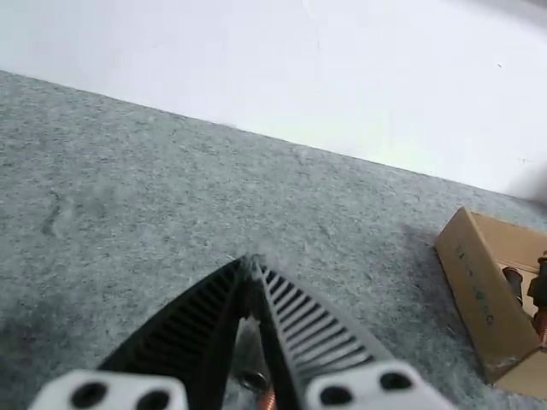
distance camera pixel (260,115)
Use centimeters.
roughly 45 centimeters
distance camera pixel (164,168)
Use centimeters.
roughly 35 centimeters
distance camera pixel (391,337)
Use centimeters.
roughly 27 centimeters
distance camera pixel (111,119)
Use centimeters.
roughly 39 centimeters
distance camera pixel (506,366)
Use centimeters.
roughly 26 centimeters
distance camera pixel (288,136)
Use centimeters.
roughly 47 centimeters
